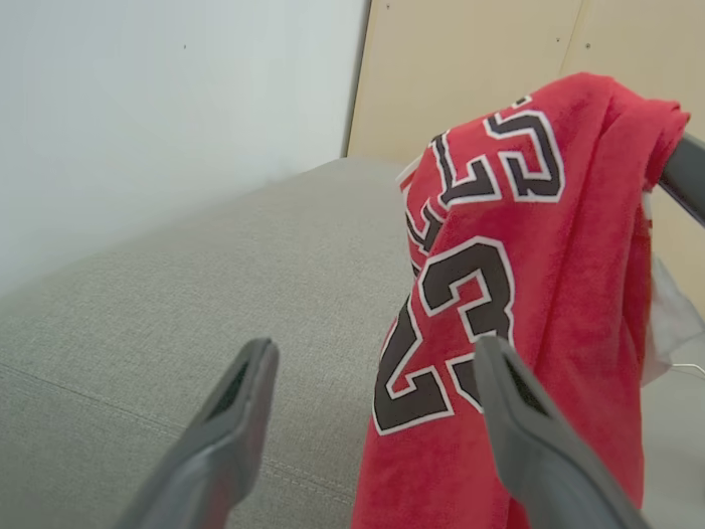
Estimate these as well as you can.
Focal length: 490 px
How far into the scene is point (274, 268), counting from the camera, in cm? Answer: 54 centimeters
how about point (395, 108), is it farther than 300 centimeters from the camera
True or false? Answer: false
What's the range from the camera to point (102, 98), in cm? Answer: 66 centimeters
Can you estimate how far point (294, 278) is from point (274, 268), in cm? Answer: 3 centimeters
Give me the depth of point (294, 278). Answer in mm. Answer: 525 millimeters
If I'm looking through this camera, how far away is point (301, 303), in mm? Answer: 484 millimeters
